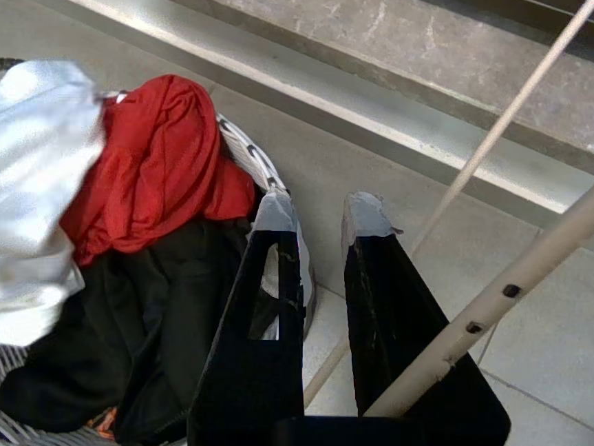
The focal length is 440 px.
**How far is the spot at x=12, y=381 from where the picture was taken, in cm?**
41.2 cm

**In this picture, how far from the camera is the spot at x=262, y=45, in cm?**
62.1 cm

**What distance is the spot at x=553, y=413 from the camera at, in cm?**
64.1 cm

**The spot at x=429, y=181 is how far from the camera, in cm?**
72.7 cm

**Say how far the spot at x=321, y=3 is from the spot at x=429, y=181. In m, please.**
0.344 m

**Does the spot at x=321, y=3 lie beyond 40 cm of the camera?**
Yes

